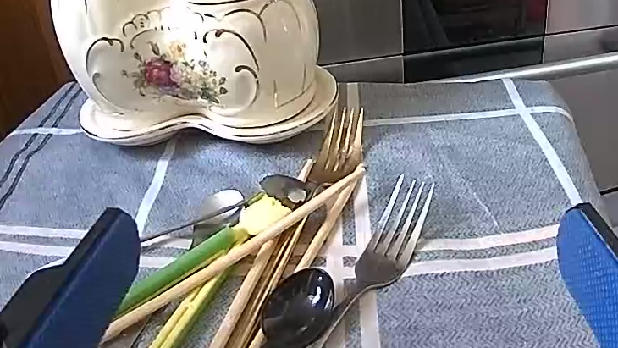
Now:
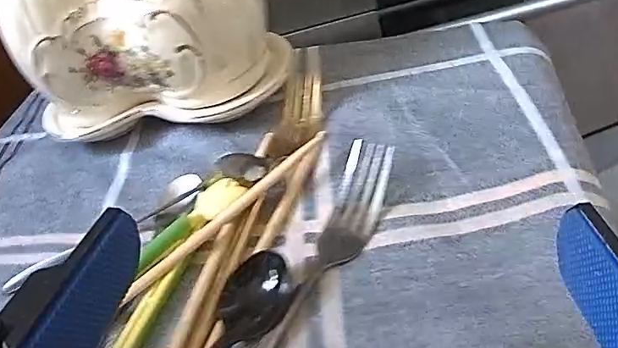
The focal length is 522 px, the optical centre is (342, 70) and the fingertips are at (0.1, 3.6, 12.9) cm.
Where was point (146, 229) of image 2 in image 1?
[181, 237]
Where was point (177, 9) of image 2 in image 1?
[242, 31]
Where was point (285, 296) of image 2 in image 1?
[328, 312]
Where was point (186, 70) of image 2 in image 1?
[241, 90]
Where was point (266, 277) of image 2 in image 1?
[312, 292]
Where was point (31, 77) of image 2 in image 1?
[80, 74]
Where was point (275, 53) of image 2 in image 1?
[320, 85]
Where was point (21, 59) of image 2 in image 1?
[74, 55]
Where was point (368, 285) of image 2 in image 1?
[404, 309]
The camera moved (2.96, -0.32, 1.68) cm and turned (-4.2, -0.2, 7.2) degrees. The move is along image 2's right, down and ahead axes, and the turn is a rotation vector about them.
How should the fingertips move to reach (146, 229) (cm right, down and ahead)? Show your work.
Same point in image 1: (181, 237)
Lens distortion: too large to triangulate
Depth ≈ 25.3 cm
Right of the camera ≈ -10.4 cm
Down from the camera ≈ 8.4 cm
From the fingertips = (right, down, depth) − fingertips = (-10.4, 8.4, 25.3) − (0.1, 3.6, 12.9) = (-10.5, 4.8, 12.4) cm
Would the fingertips close on that exact spot? no
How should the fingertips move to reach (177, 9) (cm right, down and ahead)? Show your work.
Same point in image 1: (242, 31)
Lens distortion: too large to triangulate
Depth ≈ 26.3 cm
Right of the camera ≈ -8.7 cm
Down from the camera ≈ -3.2 cm
From the fingertips = (right, down, depth) − fingertips = (-8.7, -3.2, 26.3) − (0.1, 3.6, 12.9) = (-8.8, -6.8, 13.4) cm
Would the fingertips close on that exact spot? no
